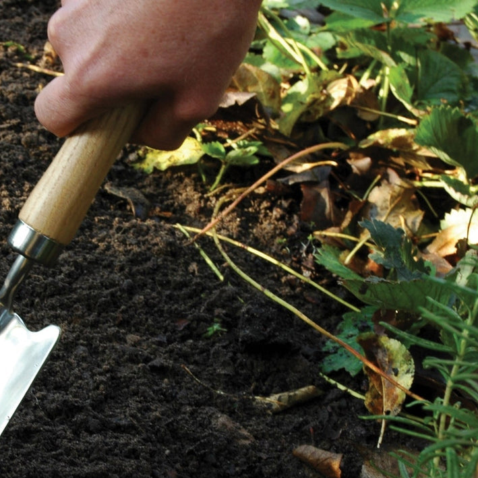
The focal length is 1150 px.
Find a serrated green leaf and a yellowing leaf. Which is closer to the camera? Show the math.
Serrated green leaf: pixel (400, 292), depth ≈ 62.5 cm
Yellowing leaf: pixel (474, 231), depth ≈ 73.0 cm
Comparison: 62.5 < 73.0
Answer: serrated green leaf
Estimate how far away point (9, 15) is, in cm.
87.7
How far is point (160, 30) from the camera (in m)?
0.526
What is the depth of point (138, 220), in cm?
73.2
